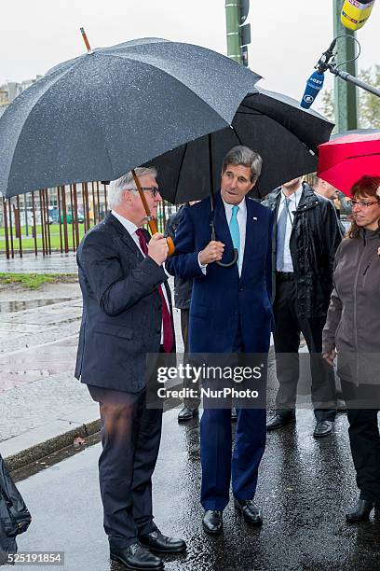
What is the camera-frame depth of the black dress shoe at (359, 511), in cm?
432.0
